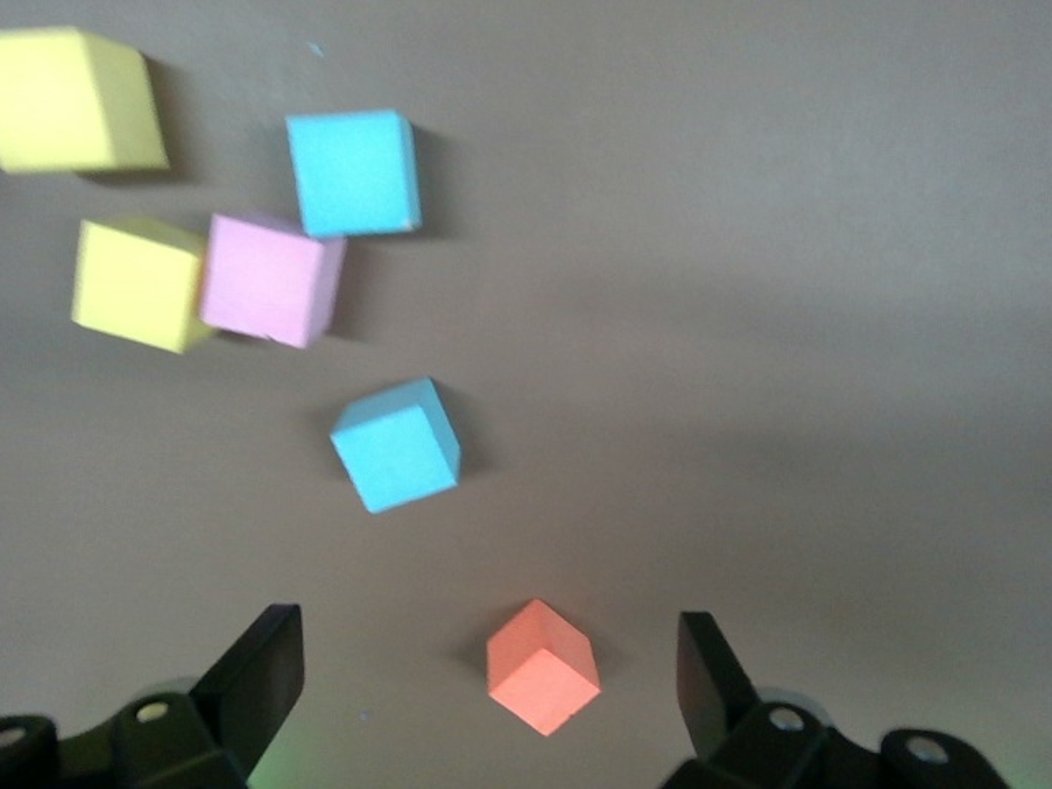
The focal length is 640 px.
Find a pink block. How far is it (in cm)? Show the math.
Pixel: (543, 673)
Endpoints: (503, 628), (578, 710)
Apparent size = sqrt((578 - 503)^2 + (710 - 628)^2) = 111 px
Physical size ≈ 8.3 cm
Distance = focal length * physical size / apparent size = 640 * 8.3 / 111 = 47.9 cm
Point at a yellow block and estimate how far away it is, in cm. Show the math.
Pixel: (140, 267)
Endpoints: (76, 276), (200, 289)
Apparent size = sqrt((200 - 76)^2 + (289 - 276)^2) = 125 px
Physical size ≈ 6.6 cm
Distance = focal length * physical size / apparent size = 640 * 6.6 / 125 = 33.8 cm
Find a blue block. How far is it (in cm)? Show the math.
Pixel: (352, 160)
Endpoints: (348, 114), (360, 233)
Apparent size = sqrt((360 - 348)^2 + (233 - 114)^2) = 120 px
Physical size ≈ 6.3 cm
Distance = focal length * physical size / apparent size = 640 * 6.3 / 120 = 33.6 cm
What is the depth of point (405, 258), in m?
0.425
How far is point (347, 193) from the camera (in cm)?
35.3
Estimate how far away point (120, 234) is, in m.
0.350
